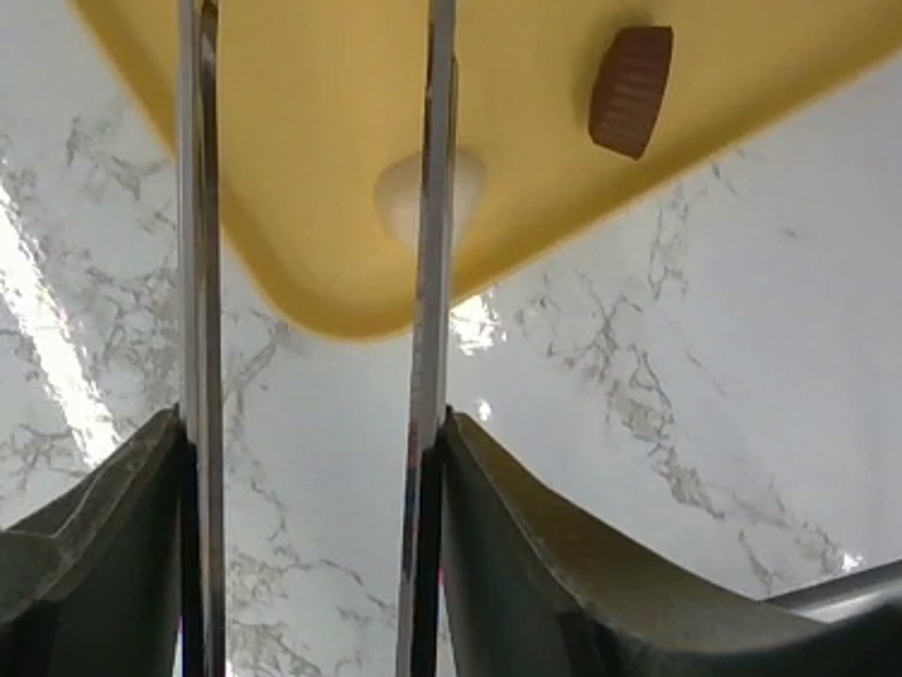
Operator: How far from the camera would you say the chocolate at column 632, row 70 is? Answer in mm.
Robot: That's 253 millimetres.
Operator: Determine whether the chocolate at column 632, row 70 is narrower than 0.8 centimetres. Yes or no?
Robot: no
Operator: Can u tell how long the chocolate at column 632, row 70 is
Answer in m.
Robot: It's about 0.034 metres long.
